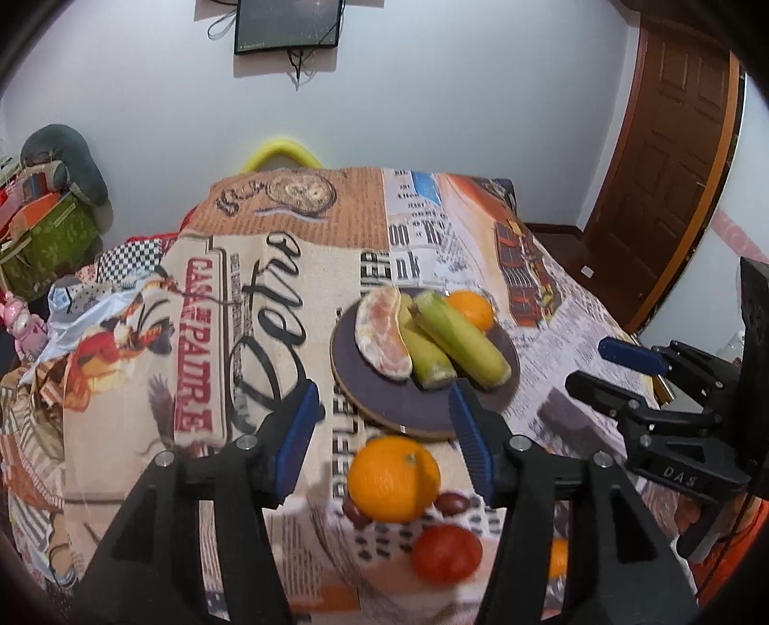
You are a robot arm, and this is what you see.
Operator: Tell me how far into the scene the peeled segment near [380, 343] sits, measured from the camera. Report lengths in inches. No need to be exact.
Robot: 11
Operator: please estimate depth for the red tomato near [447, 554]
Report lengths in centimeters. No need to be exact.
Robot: 14
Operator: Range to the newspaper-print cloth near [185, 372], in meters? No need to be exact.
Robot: 0.23
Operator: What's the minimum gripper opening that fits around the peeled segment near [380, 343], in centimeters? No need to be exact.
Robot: 4
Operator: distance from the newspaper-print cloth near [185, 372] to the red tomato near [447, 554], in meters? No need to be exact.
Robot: 0.26
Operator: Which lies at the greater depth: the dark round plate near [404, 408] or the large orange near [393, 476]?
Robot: dark round plate
